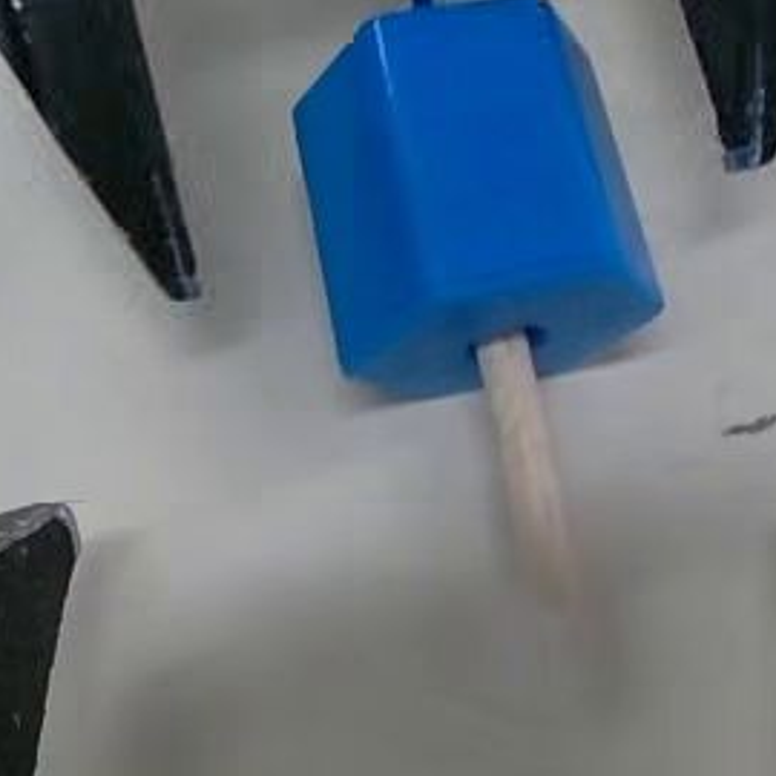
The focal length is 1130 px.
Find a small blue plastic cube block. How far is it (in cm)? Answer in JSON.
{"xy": [472, 199], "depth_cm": 10.2}
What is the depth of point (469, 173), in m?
0.103
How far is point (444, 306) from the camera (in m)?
0.100
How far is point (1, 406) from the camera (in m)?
0.121
